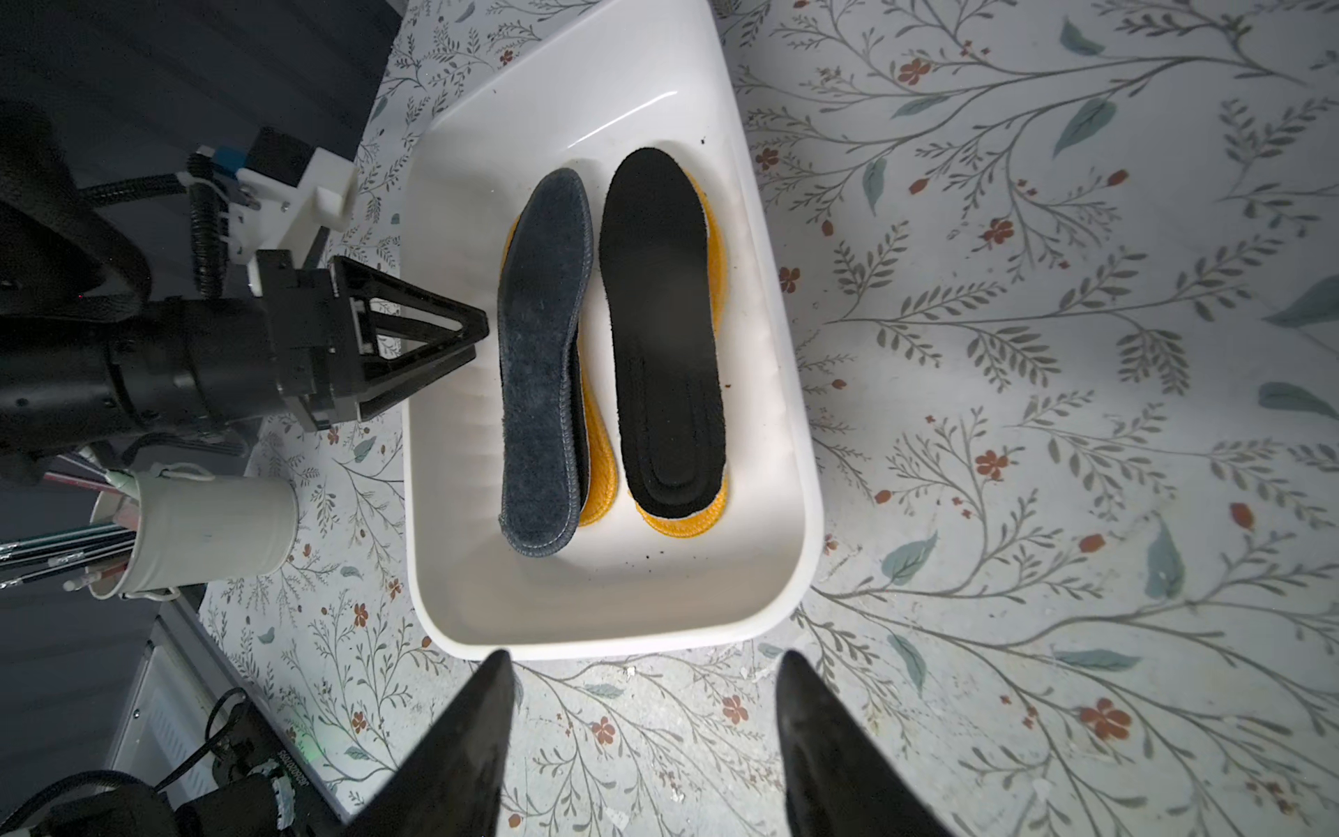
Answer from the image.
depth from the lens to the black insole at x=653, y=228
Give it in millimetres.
It's roughly 310 millimetres from the lens.

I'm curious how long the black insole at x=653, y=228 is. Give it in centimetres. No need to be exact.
Approximately 23 centimetres.

